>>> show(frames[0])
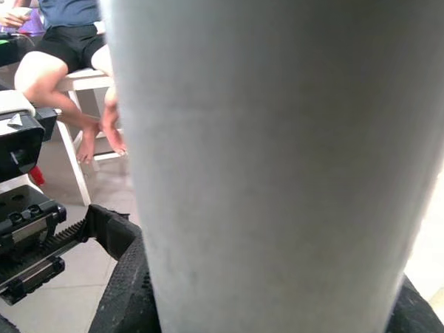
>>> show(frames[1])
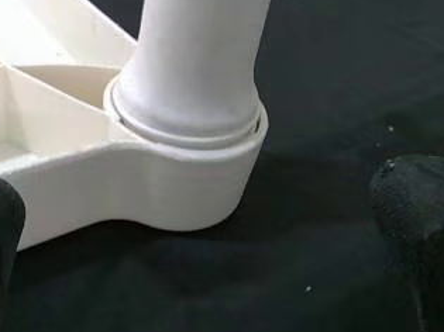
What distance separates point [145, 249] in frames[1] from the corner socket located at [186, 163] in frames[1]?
My estimate is 4.1 centimeters.
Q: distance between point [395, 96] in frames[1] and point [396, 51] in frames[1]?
Around 6.3 centimeters.
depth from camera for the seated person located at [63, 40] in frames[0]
Approximately 97.0 centimeters.
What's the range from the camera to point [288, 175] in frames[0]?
That's 4.6 centimeters.
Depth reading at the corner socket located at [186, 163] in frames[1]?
Its depth is about 18.2 centimeters.
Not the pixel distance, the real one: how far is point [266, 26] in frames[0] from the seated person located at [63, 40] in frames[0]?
114.4 centimeters
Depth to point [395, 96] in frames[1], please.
I'd estimate 33.4 centimeters.
